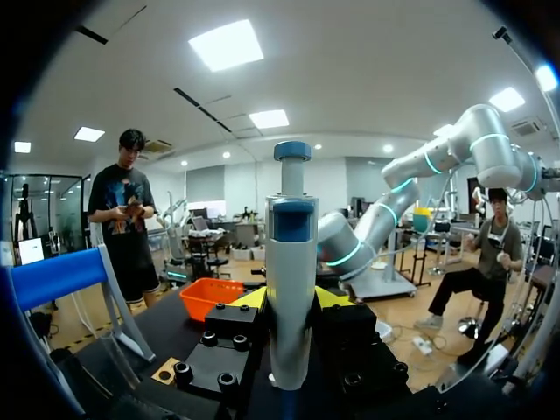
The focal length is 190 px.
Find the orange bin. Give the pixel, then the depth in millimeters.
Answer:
[211,297], 576 millimeters

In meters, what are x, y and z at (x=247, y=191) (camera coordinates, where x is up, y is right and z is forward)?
(0.841, -1.253, 5.457)

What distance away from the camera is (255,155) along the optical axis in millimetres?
4777

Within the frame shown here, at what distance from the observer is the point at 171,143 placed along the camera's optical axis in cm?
320.6

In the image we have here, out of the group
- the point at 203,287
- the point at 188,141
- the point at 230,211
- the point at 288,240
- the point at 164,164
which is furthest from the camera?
the point at 230,211

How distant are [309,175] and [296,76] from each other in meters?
3.55

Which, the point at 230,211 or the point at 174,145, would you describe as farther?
the point at 230,211

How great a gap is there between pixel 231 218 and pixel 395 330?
17.108ft

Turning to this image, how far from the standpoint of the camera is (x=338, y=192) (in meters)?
5.19

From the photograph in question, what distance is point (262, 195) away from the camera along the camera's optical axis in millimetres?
5396

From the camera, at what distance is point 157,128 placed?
2397 mm

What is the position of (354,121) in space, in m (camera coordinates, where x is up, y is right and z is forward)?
(1.826, 1.226, 2.965)

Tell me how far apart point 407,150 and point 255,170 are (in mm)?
4445

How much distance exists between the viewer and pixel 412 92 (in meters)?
1.67

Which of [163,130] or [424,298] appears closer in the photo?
[424,298]

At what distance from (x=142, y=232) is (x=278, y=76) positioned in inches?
83.58

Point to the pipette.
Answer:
(289, 290)

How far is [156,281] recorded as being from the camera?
1.12m

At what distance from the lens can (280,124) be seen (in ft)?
10.10
